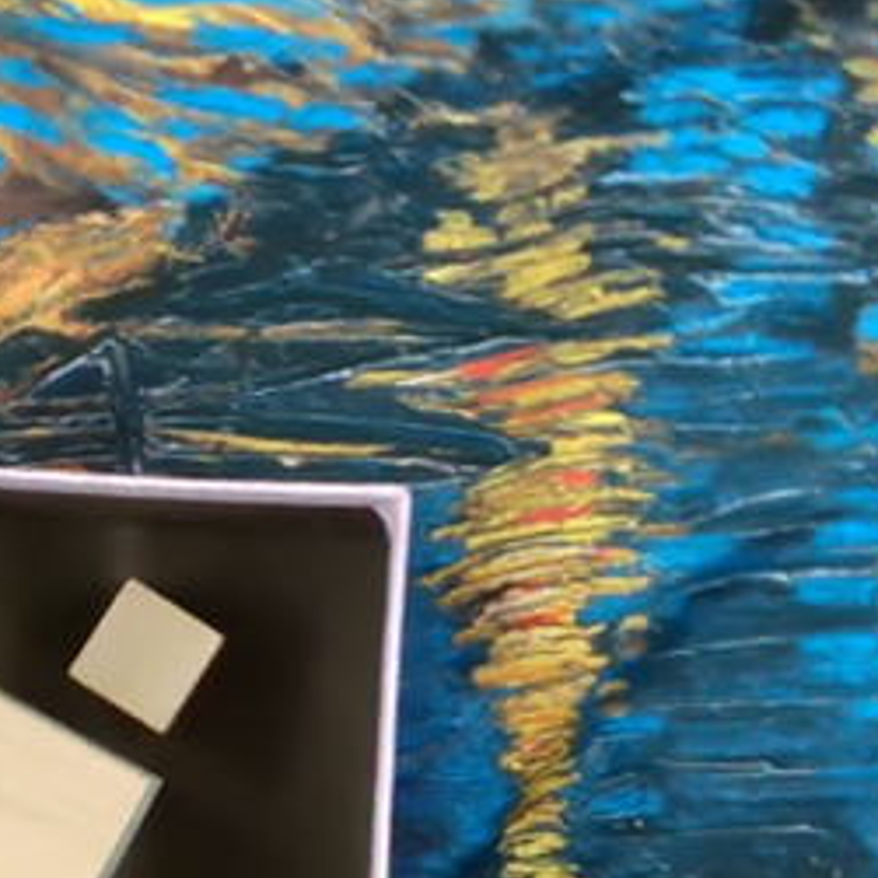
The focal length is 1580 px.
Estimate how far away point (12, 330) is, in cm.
45.2
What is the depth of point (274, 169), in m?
0.457
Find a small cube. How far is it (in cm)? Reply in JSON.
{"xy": [148, 652], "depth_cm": 41.8}
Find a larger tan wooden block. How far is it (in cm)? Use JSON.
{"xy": [1, 806], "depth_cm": 38.9}
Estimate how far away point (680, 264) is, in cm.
44.9
